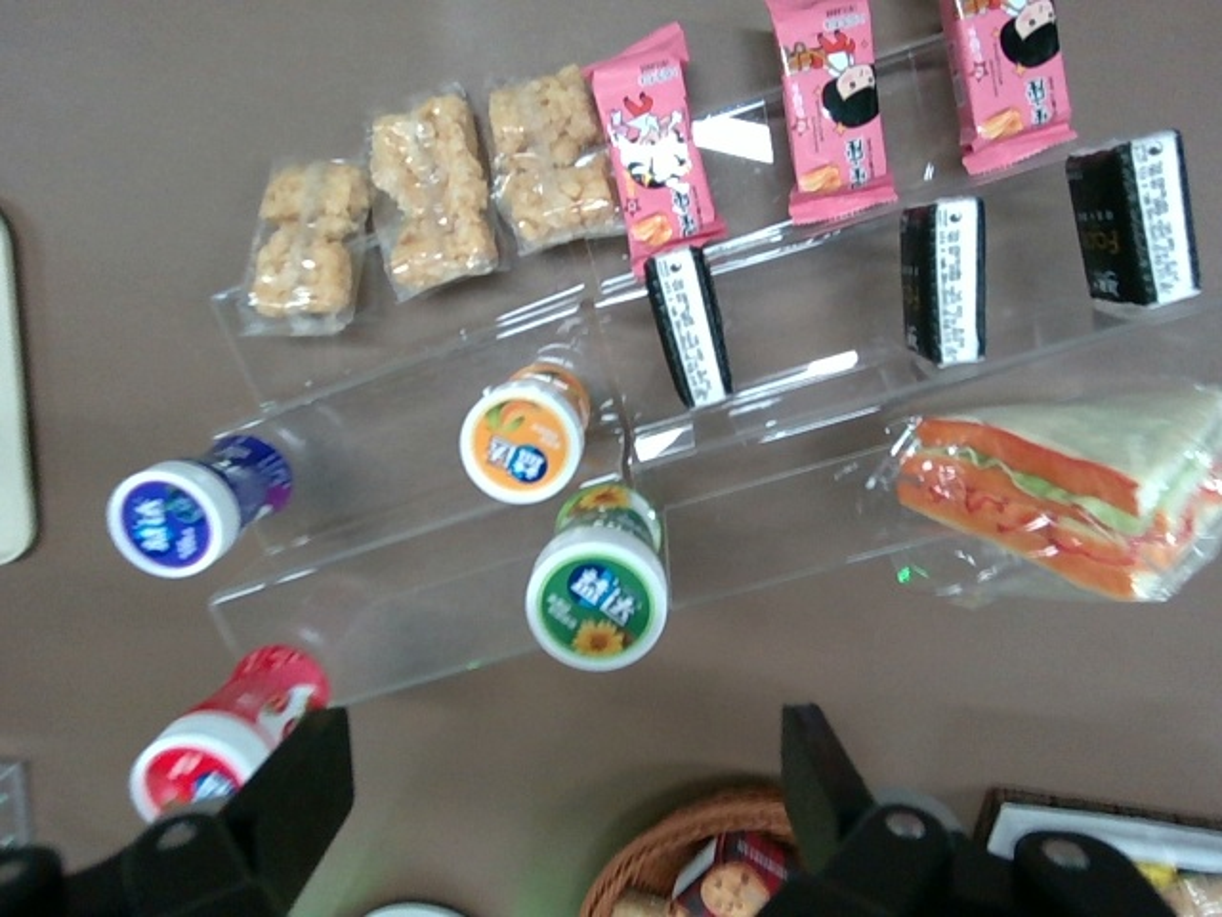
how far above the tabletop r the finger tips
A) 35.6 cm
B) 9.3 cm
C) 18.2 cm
A
